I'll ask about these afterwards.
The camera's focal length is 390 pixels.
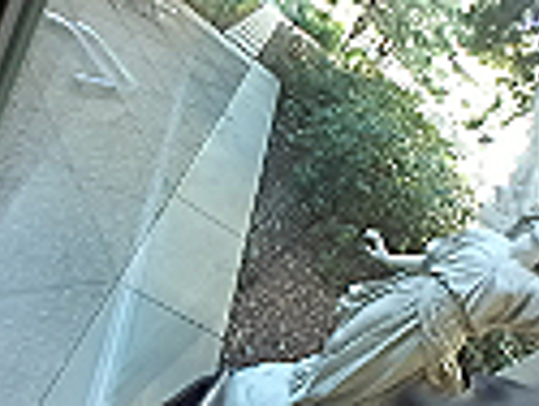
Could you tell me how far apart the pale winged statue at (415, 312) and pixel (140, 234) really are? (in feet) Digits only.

3.8

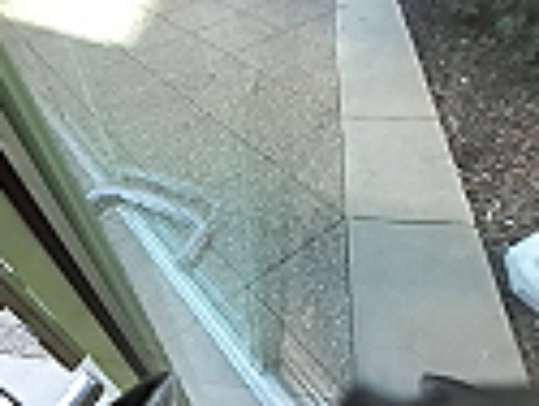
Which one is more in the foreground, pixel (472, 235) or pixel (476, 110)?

pixel (472, 235)

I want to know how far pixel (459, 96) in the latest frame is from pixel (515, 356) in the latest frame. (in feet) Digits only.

3.7

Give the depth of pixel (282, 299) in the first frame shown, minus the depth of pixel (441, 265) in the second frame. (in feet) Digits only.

2.3

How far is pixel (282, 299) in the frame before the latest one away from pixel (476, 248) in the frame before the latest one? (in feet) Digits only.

3.8

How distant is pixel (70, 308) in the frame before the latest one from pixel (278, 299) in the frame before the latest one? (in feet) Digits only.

3.1

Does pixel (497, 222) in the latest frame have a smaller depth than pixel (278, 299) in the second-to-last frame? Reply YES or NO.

YES

